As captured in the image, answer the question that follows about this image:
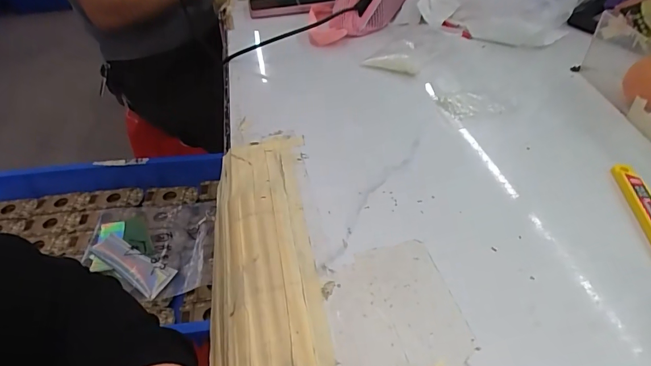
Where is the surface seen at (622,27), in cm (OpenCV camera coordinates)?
(32.8, -17.1, 44.3)

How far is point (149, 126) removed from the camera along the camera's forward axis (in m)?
1.00

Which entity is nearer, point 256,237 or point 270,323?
point 270,323

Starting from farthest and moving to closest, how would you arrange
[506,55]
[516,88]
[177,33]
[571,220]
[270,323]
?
[177,33], [506,55], [516,88], [571,220], [270,323]

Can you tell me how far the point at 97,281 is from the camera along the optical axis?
1.000ft

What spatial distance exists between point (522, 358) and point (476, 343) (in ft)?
0.09

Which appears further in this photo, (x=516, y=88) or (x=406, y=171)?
(x=516, y=88)

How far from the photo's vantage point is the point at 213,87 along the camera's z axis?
2.433ft

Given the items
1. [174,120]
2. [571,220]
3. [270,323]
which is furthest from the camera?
[174,120]

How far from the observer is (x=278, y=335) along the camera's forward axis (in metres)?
0.24

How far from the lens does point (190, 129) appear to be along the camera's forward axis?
0.91m

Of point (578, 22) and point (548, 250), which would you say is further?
point (578, 22)

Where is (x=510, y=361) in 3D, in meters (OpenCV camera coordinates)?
(0.111, 0.109, 0.236)

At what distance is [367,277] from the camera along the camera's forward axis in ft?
0.92

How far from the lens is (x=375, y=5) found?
559mm

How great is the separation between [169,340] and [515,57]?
1.695 feet

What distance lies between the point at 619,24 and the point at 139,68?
32.85 inches

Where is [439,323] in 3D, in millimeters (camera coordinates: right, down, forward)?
(73, 92, 253)

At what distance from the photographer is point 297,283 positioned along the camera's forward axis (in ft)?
0.89

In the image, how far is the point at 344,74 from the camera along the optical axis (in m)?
0.53

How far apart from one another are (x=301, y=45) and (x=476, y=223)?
0.34 meters

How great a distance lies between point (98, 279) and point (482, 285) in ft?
0.97

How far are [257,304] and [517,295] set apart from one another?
17.7 cm
